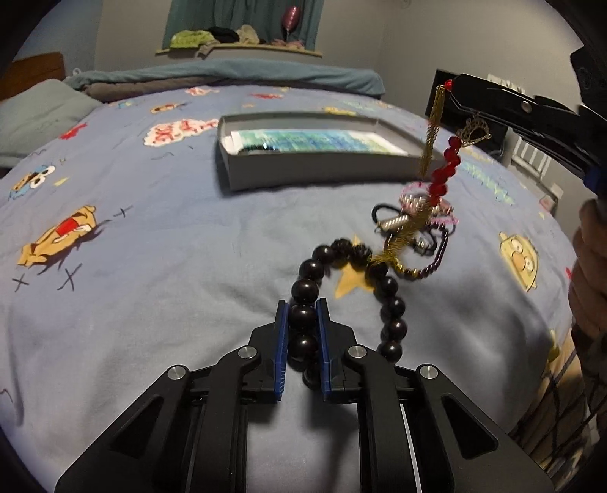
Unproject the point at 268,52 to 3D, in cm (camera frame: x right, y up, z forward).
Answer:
(-34.1, 191.4, 163.3)

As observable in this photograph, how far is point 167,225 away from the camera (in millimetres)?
151

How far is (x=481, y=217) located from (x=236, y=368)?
11.97 inches

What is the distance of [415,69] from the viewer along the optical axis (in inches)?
58.71

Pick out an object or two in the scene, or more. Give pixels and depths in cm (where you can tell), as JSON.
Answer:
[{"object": "bedspread", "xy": [152, 303], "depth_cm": 9.9}, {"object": "dark bead bracelet", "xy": [391, 303]}, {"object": "grey tray", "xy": [235, 167], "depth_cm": 18.7}]

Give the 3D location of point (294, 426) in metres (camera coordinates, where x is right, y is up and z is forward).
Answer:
(-0.004, -0.078, 0.083)

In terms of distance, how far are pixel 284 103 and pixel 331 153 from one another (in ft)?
1.674

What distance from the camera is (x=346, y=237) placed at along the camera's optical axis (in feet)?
0.550

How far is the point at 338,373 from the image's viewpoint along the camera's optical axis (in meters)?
0.069

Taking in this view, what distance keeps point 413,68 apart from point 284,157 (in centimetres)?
233.2

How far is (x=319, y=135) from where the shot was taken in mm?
349

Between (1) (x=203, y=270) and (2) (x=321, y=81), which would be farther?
(2) (x=321, y=81)

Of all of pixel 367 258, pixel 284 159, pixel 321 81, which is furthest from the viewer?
pixel 321 81

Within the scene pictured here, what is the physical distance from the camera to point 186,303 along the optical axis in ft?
0.349

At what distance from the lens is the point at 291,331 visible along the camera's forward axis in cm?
10.7

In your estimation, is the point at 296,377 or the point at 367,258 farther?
the point at 367,258

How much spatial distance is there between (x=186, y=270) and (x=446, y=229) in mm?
209

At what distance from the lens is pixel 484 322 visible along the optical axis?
130 millimetres
